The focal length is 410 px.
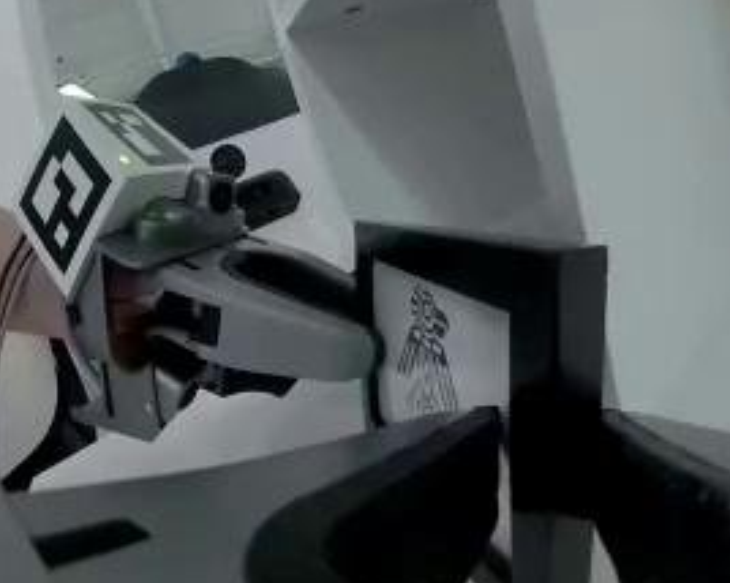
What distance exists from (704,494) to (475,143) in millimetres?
389

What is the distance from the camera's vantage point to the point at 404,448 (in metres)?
0.094

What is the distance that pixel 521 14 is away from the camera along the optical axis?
0.308 feet

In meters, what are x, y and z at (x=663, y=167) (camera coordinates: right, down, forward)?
(0.112, -0.046, 0.124)

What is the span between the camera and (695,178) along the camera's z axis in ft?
0.442

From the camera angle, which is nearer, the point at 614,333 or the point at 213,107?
the point at 614,333

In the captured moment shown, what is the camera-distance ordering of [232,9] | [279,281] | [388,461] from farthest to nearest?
[232,9], [279,281], [388,461]

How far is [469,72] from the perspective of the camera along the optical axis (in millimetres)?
364

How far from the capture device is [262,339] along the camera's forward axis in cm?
18.7

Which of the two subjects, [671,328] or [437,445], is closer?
[437,445]

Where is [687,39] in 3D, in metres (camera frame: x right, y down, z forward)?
(0.127, -0.105, 0.113)

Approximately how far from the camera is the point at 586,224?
0.377 feet

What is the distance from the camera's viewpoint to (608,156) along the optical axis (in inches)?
4.39

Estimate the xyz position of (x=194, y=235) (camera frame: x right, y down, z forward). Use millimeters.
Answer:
(-87, -26, 220)

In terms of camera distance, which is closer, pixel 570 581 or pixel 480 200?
pixel 570 581

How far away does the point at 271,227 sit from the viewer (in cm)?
70.9

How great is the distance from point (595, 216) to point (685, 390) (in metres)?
0.115

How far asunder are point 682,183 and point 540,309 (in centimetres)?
11.2

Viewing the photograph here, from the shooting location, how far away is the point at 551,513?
9.4cm

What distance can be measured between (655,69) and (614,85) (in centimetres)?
2.9

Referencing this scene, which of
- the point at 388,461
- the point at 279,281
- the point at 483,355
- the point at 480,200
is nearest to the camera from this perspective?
the point at 388,461

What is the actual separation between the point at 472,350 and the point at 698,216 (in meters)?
0.130

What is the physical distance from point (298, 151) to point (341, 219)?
37.8 cm
